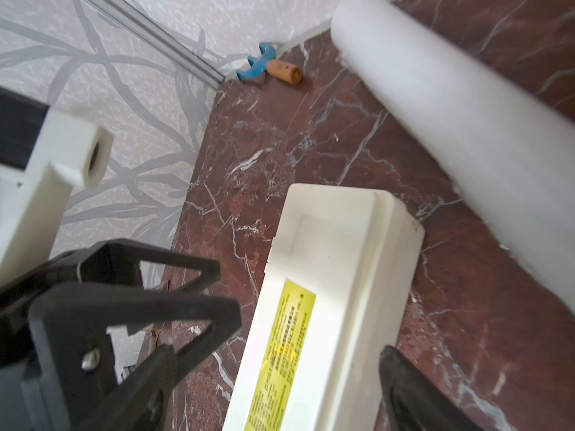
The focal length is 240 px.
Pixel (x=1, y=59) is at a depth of thirty-nine centimetres.
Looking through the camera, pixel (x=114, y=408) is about six centimetres away.
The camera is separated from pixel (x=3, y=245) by ten centimetres.
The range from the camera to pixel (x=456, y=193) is twenty centimetres.
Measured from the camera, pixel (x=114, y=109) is fifty centimetres away.
